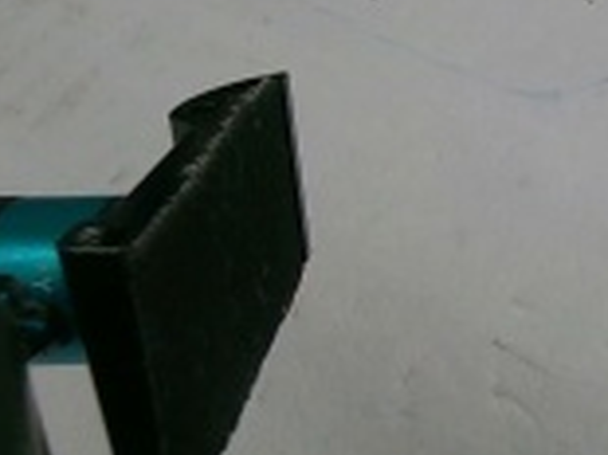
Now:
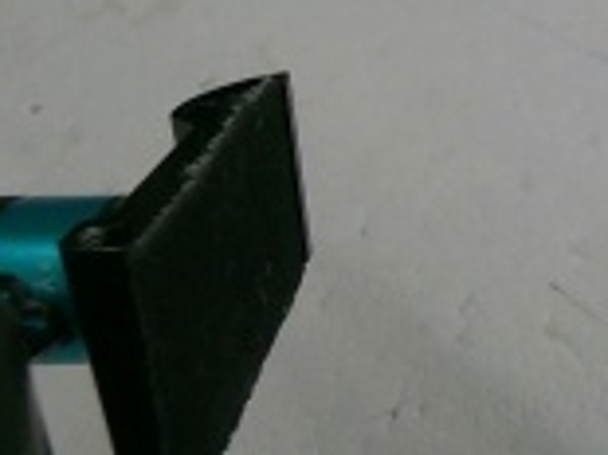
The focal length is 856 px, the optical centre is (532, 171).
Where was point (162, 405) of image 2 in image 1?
on the gripper
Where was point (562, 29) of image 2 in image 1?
[480, 68]
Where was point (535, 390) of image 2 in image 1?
out of view
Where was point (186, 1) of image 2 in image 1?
[87, 93]
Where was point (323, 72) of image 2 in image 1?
hidden
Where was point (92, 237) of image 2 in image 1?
on the gripper
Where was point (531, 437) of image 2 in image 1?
out of view
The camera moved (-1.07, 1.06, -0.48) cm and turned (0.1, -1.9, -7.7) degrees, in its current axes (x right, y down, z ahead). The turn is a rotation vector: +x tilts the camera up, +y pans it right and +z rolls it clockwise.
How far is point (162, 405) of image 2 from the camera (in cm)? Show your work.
Match in image 1: it moves with the camera, so can't triangulate
Estimated depth: about 7.5 cm
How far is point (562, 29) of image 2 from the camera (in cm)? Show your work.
Match in image 1: (480, 68)
Lens distortion: small
Without the rotation = (480, 68) rotated by (-0.1, 1.9, 7.7) degrees = (523, 66)
Disparity in x = 523 - 562 = -39 px
Pixels from centre = 523 - 532 = -9 px
Depth = (focal length * move right - pixels from centre * move ahead) / disparity = (856 * (-1.07) - (-9) * (-0.48)) / (-39) = (-915.92 - 4.32) / (-39) = -920.24 / (-39) = 23.6 cm
